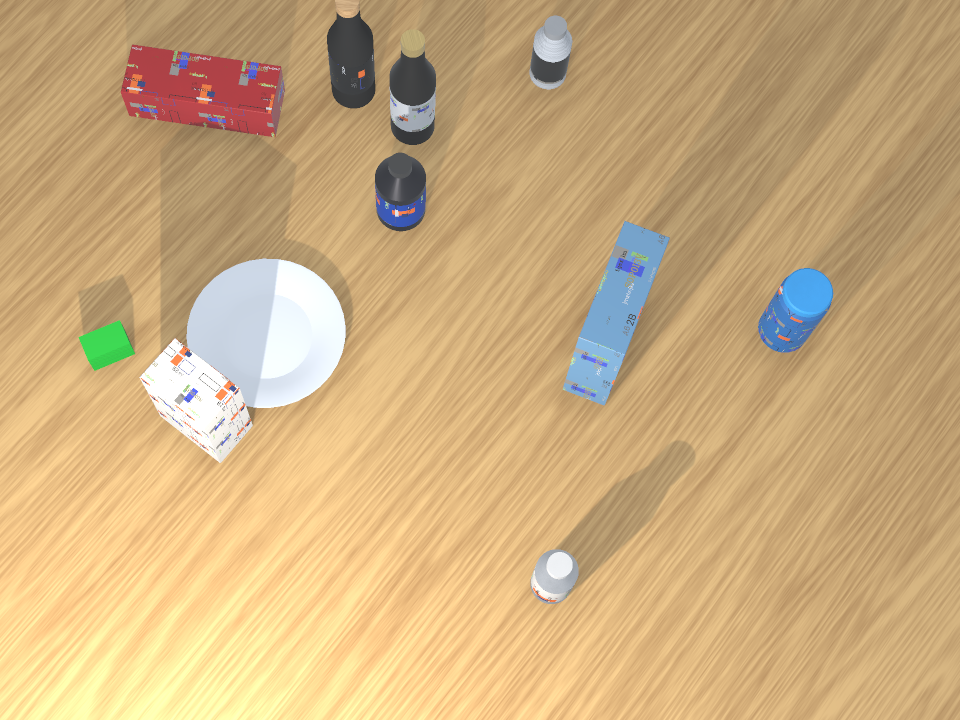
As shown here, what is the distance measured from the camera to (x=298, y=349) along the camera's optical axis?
2.05 m

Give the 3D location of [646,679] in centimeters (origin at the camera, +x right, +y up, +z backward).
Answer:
(20.4, -39.2, -193.6)

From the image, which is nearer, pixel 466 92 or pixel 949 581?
pixel 949 581

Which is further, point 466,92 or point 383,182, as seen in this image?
point 466,92

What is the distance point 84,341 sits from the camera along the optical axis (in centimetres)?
199.6

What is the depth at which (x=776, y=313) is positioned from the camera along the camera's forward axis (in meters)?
1.99

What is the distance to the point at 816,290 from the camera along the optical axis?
1945mm

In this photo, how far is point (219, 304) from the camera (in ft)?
6.74

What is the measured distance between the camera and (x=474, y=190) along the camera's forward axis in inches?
83.88

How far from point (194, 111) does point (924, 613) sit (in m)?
1.15

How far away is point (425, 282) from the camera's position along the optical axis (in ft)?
6.84

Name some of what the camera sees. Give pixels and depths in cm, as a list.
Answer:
- bottle (412, 91): 200.9 cm
- plate (269, 330): 205.2 cm

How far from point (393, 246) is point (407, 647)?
0.53 metres

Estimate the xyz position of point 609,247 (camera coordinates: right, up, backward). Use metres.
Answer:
(0.173, 0.151, -2.113)

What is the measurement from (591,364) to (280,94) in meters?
0.58

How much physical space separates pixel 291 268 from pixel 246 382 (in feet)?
0.54

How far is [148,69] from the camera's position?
2089 mm
